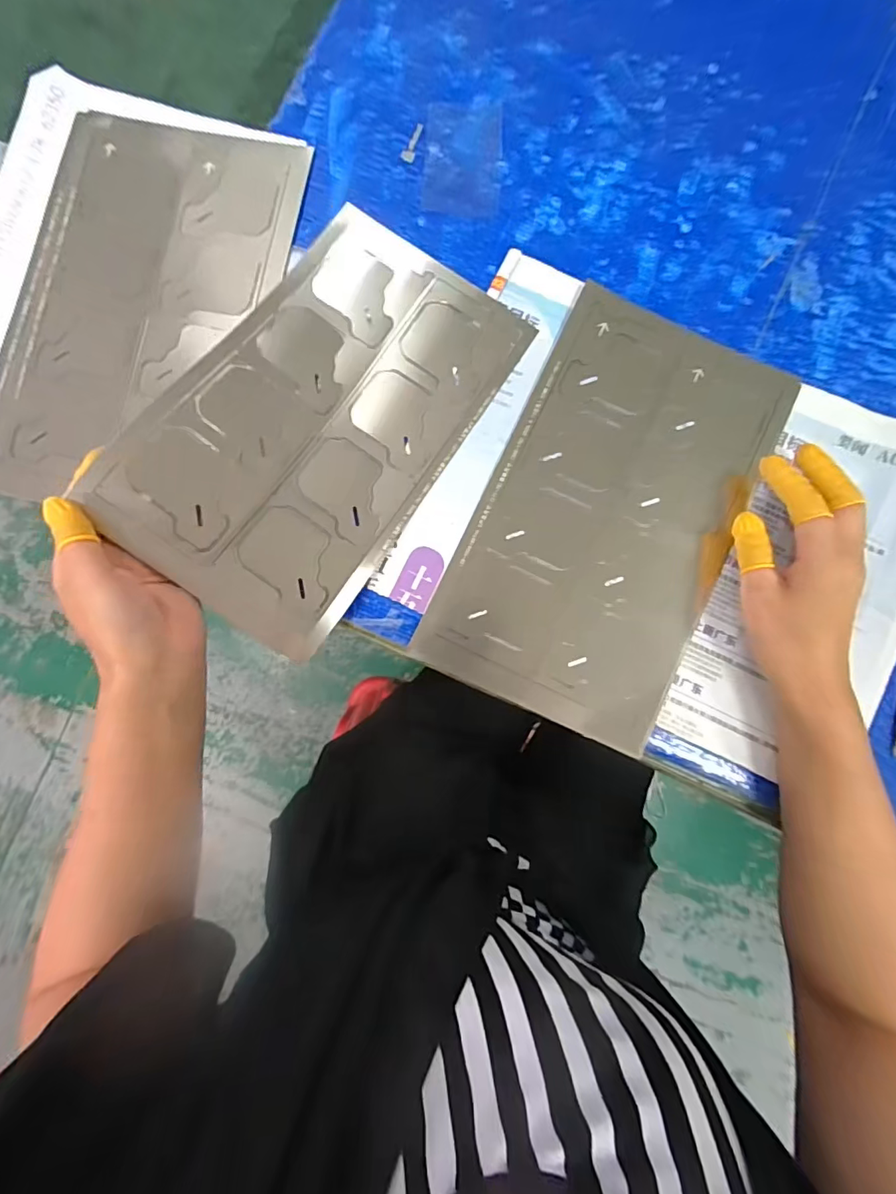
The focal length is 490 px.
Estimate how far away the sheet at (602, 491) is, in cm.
35.2
